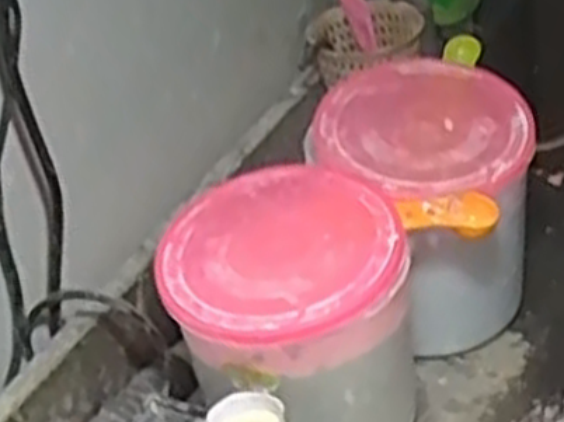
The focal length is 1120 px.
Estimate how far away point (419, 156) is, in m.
0.772
